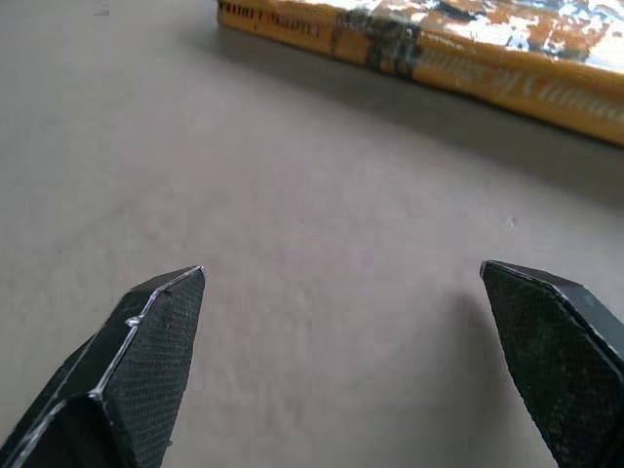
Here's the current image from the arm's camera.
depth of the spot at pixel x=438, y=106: 159 millimetres.
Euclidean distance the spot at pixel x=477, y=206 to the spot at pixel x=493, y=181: 14 millimetres.
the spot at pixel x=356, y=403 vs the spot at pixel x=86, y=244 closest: The spot at pixel x=356, y=403.
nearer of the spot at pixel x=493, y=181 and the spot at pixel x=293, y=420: The spot at pixel x=293, y=420.
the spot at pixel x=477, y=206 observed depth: 125 millimetres.
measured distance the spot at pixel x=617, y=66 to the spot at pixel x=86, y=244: 188 millimetres.
